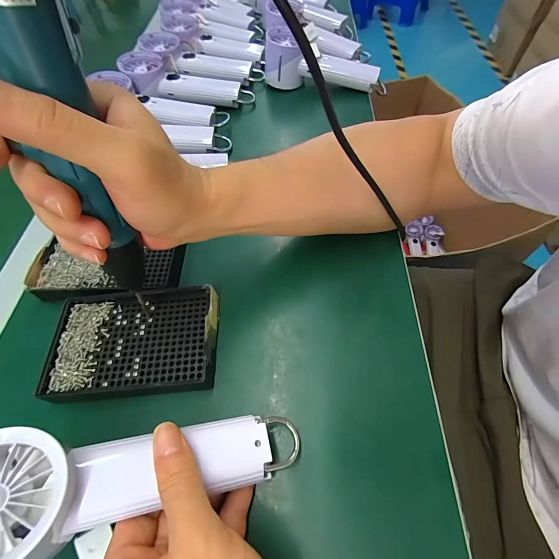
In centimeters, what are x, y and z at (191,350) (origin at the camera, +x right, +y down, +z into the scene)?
(-7.5, 6.0, 25.9)

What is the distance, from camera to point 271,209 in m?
0.230

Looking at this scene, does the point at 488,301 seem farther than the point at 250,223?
Yes

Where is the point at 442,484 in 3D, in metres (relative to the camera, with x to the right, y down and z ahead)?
(0.113, 0.142, 0.211)

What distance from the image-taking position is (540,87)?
20.4 cm

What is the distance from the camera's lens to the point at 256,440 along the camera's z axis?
0.659ft

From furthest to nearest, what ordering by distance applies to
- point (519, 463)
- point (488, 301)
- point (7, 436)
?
point (488, 301) > point (519, 463) > point (7, 436)

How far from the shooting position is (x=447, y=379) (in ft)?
1.244

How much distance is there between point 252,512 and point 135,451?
90 mm

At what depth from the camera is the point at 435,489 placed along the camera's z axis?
210 mm

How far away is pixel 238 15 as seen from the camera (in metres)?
0.581

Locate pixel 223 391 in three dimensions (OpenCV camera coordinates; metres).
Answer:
(-0.046, 0.093, 0.253)

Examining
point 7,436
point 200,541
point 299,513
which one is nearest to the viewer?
point 200,541

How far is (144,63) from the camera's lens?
0.458 metres

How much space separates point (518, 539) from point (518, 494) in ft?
0.128

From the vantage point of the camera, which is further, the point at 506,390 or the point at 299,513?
the point at 506,390

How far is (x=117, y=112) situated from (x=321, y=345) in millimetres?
220

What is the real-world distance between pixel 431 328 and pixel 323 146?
0.943ft

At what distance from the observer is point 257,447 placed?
19.9cm

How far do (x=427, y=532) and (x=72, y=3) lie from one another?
160.4 centimetres

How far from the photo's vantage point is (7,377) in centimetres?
26.9

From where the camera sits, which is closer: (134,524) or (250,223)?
(134,524)

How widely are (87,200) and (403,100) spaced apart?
1.165 meters
